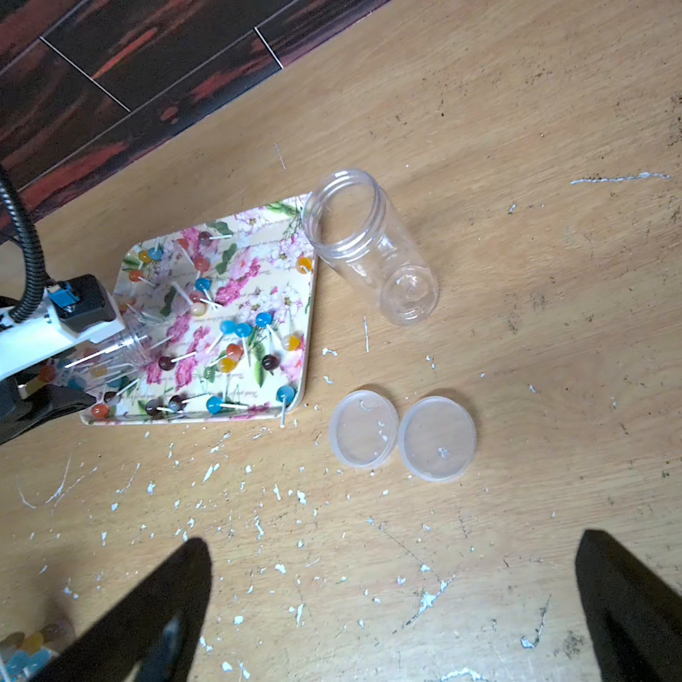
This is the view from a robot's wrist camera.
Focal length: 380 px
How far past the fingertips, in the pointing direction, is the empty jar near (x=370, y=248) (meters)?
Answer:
approximately 0.159 m
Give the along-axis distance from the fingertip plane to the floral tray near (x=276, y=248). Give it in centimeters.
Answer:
approximately 33.2 cm
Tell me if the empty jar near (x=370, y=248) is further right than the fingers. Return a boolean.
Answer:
false
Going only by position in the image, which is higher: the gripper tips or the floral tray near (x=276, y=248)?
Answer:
the floral tray near (x=276, y=248)
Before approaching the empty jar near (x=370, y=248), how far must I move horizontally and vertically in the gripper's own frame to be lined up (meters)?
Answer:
left: 0.012 m and up: 0.032 m
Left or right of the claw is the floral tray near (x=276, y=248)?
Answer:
left
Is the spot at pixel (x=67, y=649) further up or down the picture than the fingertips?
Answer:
down
